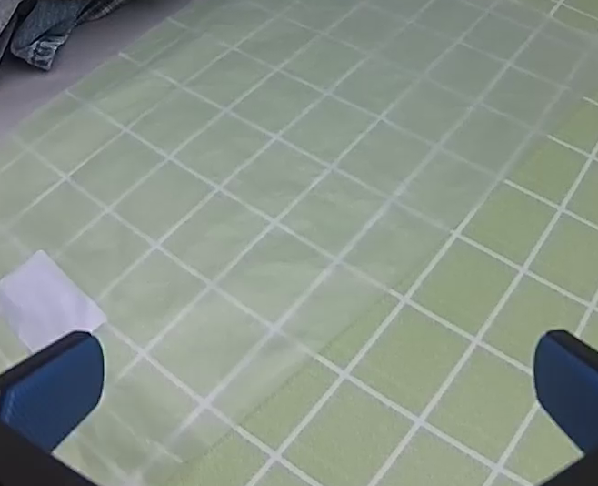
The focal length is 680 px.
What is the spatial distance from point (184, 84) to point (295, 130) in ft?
0.27

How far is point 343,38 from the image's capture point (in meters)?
0.42

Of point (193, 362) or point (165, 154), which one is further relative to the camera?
point (165, 154)

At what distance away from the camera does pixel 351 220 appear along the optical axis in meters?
0.33

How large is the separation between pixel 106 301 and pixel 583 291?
8.84 inches

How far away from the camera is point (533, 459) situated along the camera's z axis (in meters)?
0.26

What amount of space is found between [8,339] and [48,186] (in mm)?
96

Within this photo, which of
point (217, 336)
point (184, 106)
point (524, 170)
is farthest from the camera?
point (184, 106)

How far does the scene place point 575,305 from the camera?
0.975 ft

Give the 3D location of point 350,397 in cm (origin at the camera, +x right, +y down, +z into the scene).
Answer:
(2.1, 6.5, 27.8)

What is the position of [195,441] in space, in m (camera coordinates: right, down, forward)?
(-0.042, 0.082, 0.269)

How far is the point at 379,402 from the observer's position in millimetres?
276

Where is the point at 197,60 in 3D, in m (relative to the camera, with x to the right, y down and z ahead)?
(-0.065, -0.114, 0.415)

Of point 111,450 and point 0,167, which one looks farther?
point 0,167

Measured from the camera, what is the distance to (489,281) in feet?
1.01

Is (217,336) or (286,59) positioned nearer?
(217,336)

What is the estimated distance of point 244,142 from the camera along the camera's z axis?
0.37 m

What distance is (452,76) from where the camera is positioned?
39.6cm

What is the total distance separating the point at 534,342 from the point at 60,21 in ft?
1.15

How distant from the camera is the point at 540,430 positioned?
0.26 m

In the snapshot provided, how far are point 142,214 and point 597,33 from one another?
325mm

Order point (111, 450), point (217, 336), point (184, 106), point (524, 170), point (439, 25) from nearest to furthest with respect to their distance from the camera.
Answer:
point (111, 450) < point (217, 336) < point (524, 170) < point (184, 106) < point (439, 25)

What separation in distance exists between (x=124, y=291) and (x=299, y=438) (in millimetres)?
109
